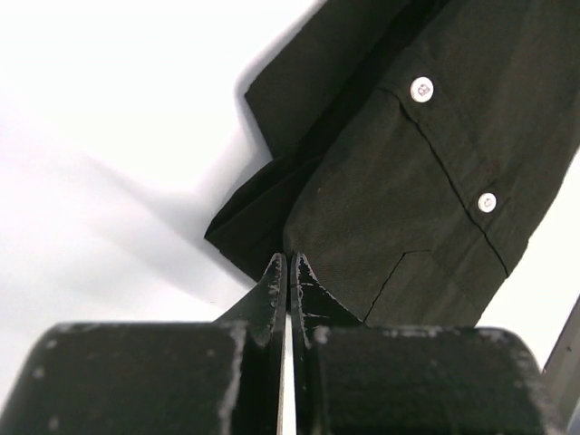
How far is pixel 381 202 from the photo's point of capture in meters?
0.208

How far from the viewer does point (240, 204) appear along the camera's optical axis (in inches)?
7.58

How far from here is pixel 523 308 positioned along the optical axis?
357 millimetres

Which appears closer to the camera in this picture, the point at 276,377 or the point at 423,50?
the point at 276,377

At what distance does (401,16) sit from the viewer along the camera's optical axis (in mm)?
222

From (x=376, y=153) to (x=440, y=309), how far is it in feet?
0.430

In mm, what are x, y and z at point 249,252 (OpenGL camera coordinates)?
(-23, -22, -191)

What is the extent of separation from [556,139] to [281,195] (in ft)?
0.778

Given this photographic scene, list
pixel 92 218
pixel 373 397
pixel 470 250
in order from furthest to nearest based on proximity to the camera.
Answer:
1. pixel 470 250
2. pixel 92 218
3. pixel 373 397

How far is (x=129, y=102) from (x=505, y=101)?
0.233 metres

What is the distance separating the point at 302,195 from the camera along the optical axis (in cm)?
18.5

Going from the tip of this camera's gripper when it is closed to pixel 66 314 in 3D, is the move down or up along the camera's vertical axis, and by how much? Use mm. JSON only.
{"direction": "down", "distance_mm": 27}

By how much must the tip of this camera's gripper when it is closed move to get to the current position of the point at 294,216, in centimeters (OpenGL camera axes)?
(0.3, 1.6, -3.4)

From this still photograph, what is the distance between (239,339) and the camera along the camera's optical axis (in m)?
0.037

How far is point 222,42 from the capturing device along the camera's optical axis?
174mm

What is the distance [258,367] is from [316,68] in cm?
19.1

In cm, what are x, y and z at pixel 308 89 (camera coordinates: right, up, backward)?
(1.0, 7.0, -20.6)

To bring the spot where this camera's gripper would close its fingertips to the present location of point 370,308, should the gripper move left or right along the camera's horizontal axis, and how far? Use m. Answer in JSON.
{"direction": "right", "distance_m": 0.050}

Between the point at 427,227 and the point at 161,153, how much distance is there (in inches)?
6.54

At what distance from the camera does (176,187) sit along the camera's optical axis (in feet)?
0.562

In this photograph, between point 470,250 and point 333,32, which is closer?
point 333,32

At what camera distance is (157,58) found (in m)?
0.161

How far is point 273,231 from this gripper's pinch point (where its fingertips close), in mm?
45

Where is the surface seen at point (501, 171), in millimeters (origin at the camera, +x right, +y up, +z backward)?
(150, 28, -254)

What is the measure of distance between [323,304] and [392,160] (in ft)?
0.449

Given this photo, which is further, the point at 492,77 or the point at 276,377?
the point at 492,77

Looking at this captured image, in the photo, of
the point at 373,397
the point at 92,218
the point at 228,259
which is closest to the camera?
the point at 373,397
